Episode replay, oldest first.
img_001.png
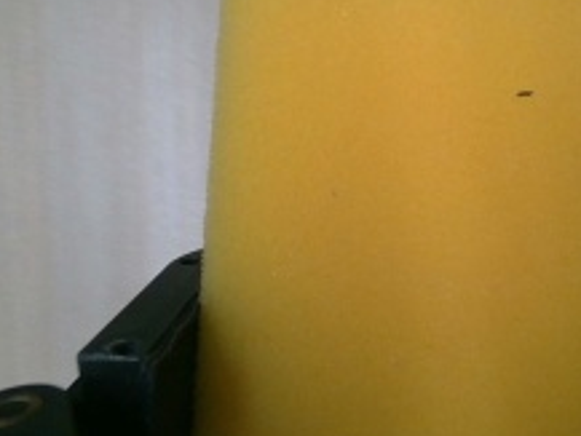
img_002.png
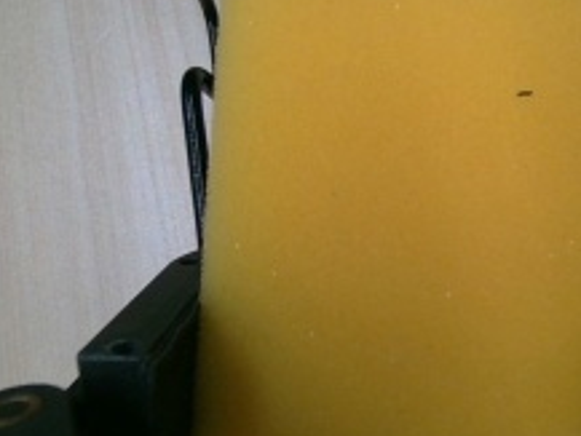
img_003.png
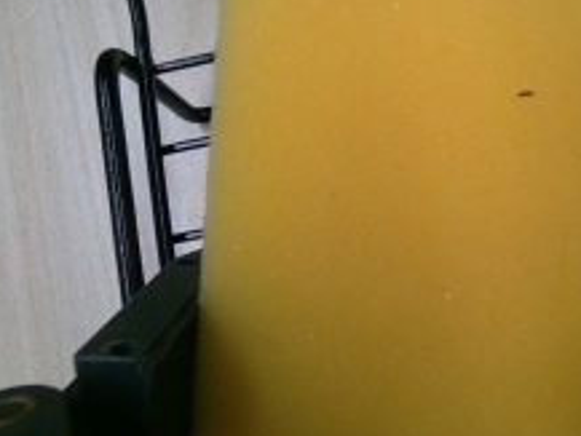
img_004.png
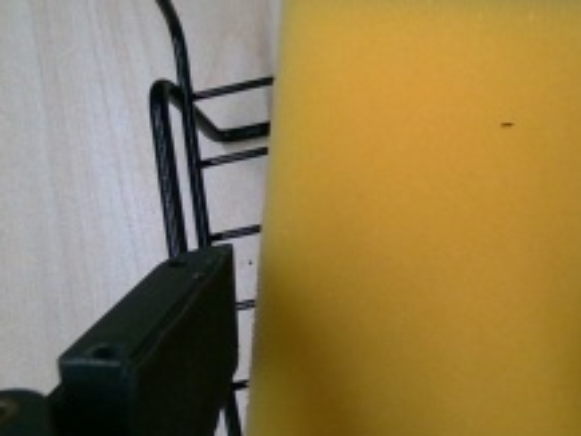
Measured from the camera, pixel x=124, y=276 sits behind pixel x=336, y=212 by 0.080 metres.
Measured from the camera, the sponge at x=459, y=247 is 0.096 metres away.
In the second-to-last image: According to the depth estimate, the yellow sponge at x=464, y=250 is 0.062 metres from the camera.
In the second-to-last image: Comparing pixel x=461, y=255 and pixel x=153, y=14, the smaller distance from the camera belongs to pixel x=461, y=255.
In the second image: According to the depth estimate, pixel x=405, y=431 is 0.062 metres from the camera.
